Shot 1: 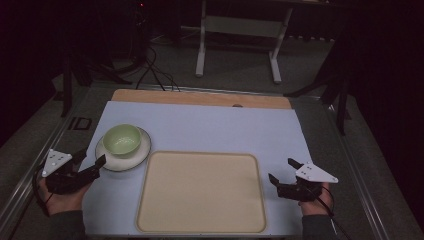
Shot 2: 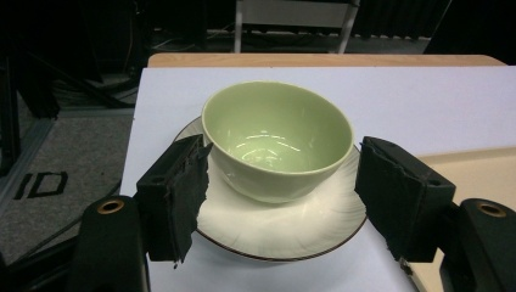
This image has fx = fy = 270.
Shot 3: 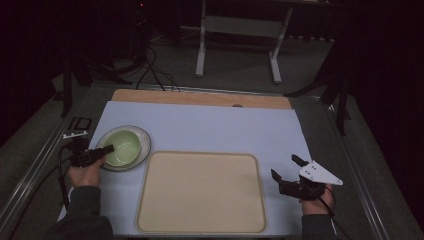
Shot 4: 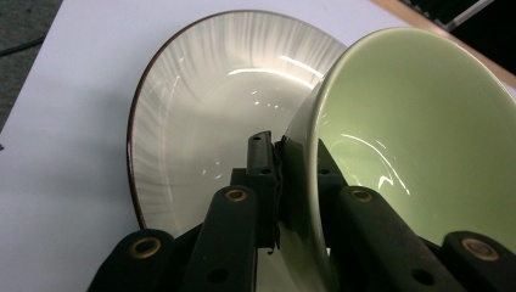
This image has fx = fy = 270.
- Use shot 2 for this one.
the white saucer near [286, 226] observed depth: 21.7 cm.
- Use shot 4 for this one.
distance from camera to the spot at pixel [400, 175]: 17.7 cm.
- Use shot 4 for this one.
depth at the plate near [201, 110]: 13.7 cm.
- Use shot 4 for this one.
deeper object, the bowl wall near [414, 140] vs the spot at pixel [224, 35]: The bowl wall near [414, 140].
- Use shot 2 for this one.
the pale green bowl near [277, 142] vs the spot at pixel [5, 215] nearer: The pale green bowl near [277, 142].
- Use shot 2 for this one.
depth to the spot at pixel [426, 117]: 37.9 cm.
